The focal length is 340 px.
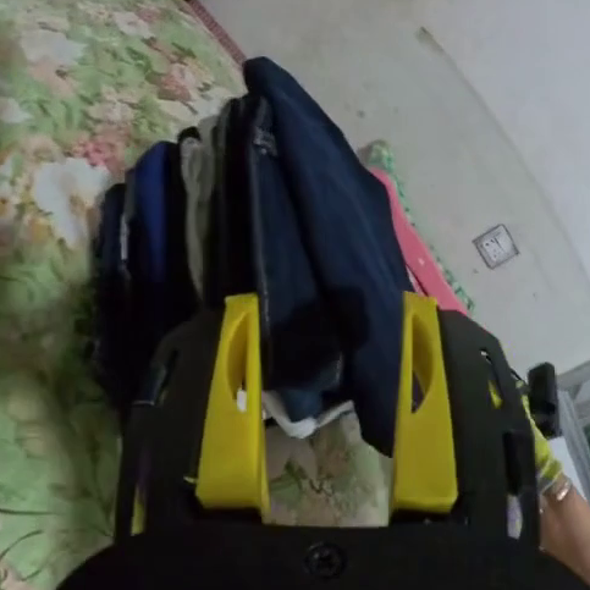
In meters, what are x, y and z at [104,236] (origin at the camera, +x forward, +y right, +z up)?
(0.295, -0.179, 0.054)

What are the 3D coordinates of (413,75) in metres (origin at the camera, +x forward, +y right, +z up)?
(0.785, 0.304, 0.601)

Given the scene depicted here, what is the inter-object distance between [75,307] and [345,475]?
0.378 meters

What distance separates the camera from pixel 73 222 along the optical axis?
0.324 metres

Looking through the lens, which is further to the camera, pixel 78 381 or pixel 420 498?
pixel 78 381

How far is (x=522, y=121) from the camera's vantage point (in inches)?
27.40

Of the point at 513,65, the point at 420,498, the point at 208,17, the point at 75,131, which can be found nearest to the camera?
the point at 420,498

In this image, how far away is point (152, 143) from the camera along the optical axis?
1.559ft

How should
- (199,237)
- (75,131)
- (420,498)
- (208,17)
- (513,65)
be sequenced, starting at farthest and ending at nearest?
1. (208,17)
2. (513,65)
3. (75,131)
4. (199,237)
5. (420,498)

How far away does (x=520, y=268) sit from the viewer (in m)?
0.814

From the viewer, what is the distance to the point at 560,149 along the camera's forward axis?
0.670m

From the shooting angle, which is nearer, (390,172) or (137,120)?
(137,120)

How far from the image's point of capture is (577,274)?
2.429 ft

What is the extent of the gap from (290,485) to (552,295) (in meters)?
0.876

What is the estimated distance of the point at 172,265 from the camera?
23.0 centimetres

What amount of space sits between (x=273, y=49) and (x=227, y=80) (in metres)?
0.251

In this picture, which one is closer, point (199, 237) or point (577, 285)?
point (199, 237)

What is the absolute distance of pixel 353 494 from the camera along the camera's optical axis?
1.356 ft

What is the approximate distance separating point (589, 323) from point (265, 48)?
51.44 inches

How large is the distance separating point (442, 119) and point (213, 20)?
0.872 m

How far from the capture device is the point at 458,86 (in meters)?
0.741

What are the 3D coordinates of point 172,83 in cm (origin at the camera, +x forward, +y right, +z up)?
(60.2, -25.8, 42.1)

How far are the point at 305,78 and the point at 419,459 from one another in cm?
109.1
